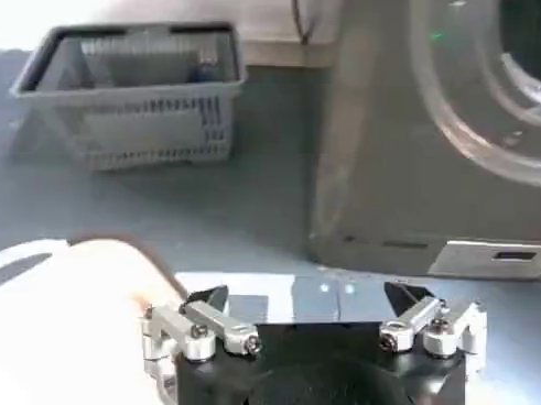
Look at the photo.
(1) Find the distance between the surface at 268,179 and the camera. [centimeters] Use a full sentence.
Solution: The surface at 268,179 sits 86.9 centimeters from the camera.
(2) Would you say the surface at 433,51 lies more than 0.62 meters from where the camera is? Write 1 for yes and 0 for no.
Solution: 0
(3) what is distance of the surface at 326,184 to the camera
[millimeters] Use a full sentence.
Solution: The distance between the lens and the surface at 326,184 is 554 millimeters.
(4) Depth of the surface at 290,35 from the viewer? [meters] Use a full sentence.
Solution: Along the camera's viewing axis, the surface at 290,35 is 1.150 meters out.
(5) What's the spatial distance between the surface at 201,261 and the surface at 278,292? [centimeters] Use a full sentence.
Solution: The actual distance between the surface at 201,261 and the surface at 278,292 is close to 16.4 centimeters.
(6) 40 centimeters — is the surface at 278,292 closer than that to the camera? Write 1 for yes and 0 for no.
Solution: 0
